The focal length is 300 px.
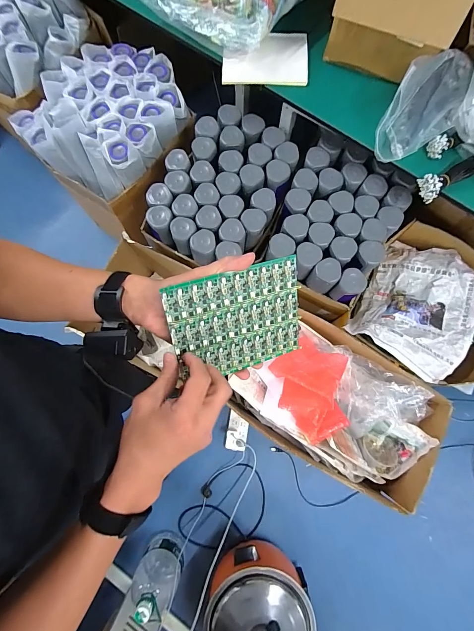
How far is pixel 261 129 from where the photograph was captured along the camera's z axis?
1061 millimetres

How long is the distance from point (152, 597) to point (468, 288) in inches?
60.66

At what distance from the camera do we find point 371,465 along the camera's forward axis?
3.274 feet

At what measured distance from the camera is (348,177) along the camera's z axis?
101.9 cm

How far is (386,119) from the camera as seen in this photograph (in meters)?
0.849

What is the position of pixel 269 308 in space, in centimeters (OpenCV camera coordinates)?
(4.2, -0.9, 38.4)

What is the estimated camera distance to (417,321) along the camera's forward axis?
102.0cm

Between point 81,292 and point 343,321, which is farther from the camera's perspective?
point 343,321

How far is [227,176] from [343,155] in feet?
1.363

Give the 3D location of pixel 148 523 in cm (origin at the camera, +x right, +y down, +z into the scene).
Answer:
(-41.1, 96.3, 138.7)

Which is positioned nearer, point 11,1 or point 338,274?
point 338,274

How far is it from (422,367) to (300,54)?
3.491ft

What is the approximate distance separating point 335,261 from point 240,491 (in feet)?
3.621

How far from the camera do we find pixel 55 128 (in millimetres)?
1028

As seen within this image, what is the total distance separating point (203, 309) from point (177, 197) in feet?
2.510

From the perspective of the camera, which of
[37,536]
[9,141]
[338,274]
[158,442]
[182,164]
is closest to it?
[158,442]

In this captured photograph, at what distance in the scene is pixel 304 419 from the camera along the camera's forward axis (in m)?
0.930

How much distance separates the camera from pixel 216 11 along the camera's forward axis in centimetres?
89.6

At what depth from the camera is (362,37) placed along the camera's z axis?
85.7 centimetres

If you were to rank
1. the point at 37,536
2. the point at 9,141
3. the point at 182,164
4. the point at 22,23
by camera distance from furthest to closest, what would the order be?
the point at 9,141 > the point at 22,23 > the point at 182,164 > the point at 37,536

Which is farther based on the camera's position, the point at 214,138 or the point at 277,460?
the point at 277,460

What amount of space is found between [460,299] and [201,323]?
107.6 centimetres

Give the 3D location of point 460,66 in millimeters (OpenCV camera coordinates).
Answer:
(634, -708, 852)
